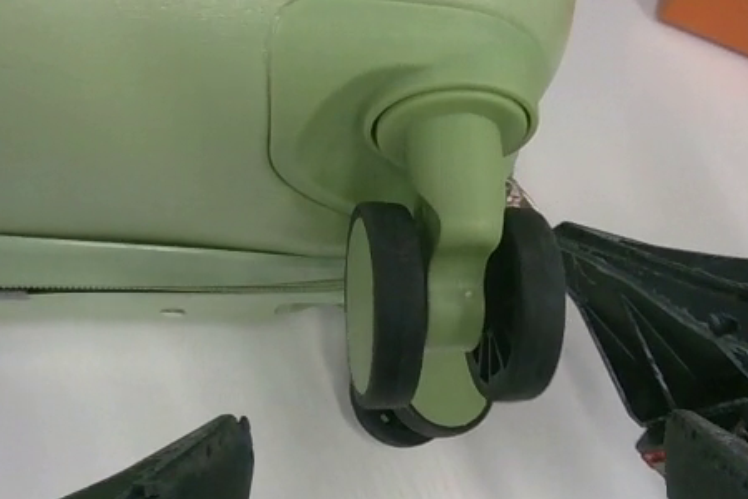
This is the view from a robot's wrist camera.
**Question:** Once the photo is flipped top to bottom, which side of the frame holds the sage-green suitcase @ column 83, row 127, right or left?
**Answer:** left

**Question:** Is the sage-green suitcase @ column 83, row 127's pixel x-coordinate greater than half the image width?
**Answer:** no

